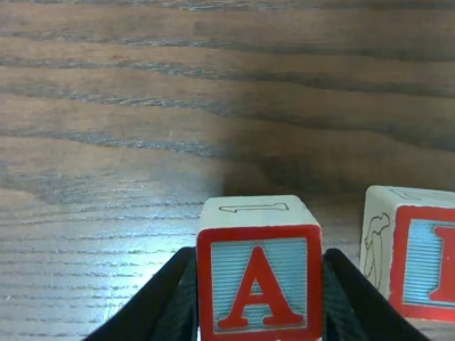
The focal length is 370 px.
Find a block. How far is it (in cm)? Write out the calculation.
Pixel: (258, 242)
Endpoints: (198, 268), (321, 268)
Apparent span = 321 - 198 = 123 px
Actual span: about 2.8 cm
Distance = focal length * actual span / apparent span = 370 * 2.8 / 123 = 8.4 cm
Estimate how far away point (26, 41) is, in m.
0.130
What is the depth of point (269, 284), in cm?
8.4
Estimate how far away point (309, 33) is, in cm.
12.5
